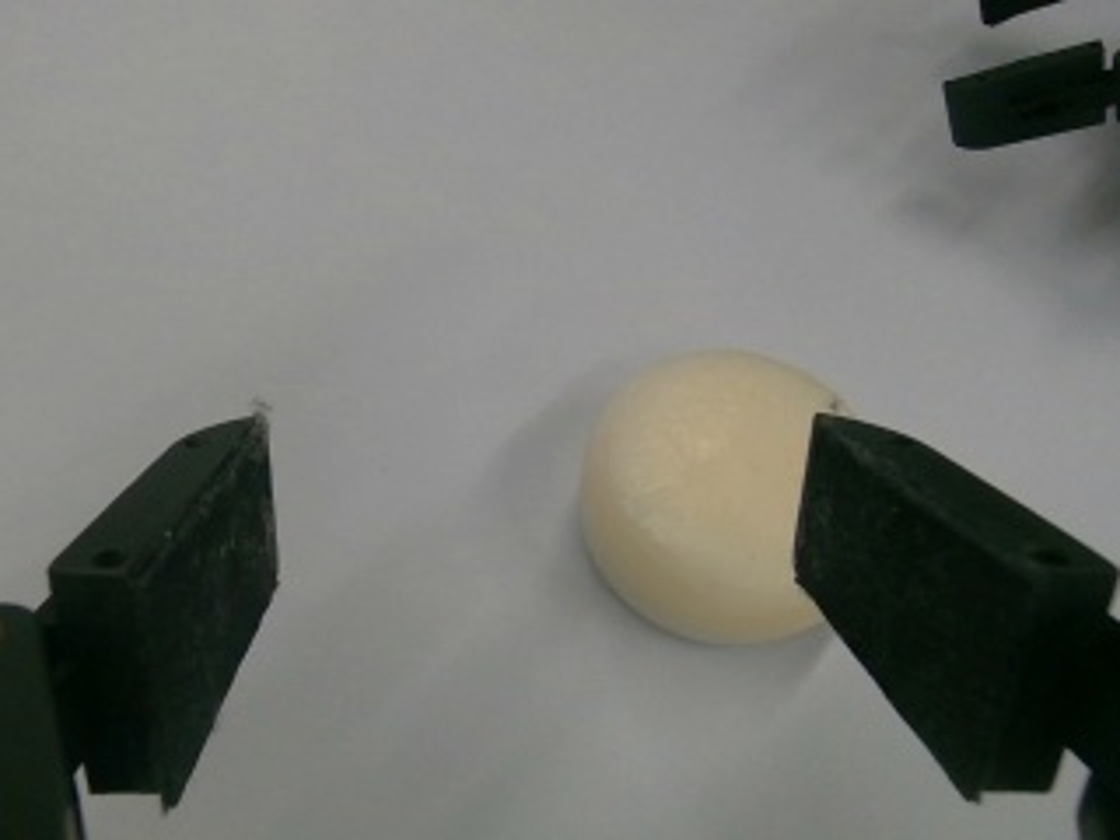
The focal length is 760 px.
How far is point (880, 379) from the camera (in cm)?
22.2
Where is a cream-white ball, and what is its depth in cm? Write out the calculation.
Pixel: (698, 449)
Edges: (692, 639), (721, 350)
Span in the image = √((721 - 692)² + (639 - 350)²) = 290 px
True span ≈ 6.7 cm
Distance = focal length × true span / span in the image = 760 × 6.7 / 290 = 17.6 cm
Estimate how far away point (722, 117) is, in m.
0.290
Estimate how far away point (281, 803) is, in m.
0.157
